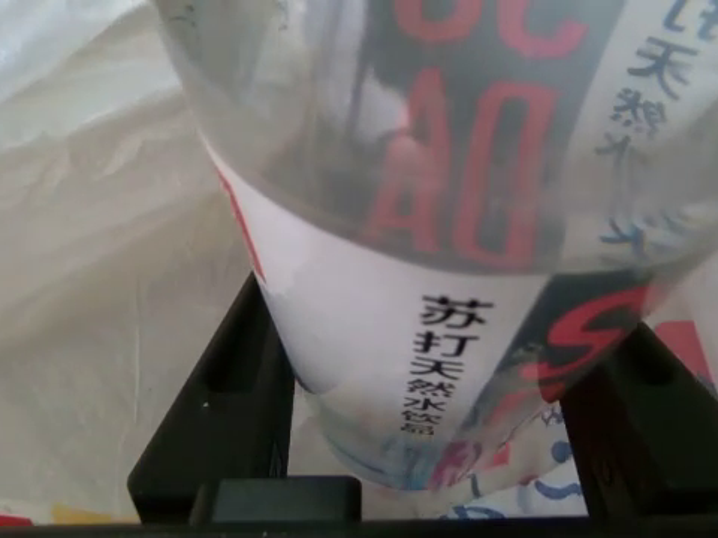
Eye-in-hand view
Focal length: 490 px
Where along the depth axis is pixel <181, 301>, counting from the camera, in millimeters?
approx. 200 mm
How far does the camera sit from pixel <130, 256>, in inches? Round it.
approx. 7 in
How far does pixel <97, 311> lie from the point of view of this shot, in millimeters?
approx. 190 mm
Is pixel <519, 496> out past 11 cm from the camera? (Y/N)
Y
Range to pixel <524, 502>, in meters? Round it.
approx. 0.17 m
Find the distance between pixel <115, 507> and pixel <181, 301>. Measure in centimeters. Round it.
approx. 8 cm
